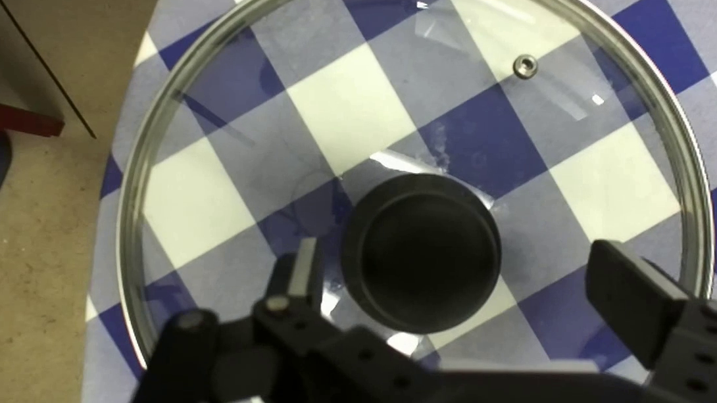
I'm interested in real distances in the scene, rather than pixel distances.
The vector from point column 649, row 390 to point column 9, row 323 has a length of 45.6 in.
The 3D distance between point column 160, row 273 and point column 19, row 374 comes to 39.1 in.
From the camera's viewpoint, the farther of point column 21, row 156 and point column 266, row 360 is point column 21, row 156.
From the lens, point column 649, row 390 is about 3.2 in away.
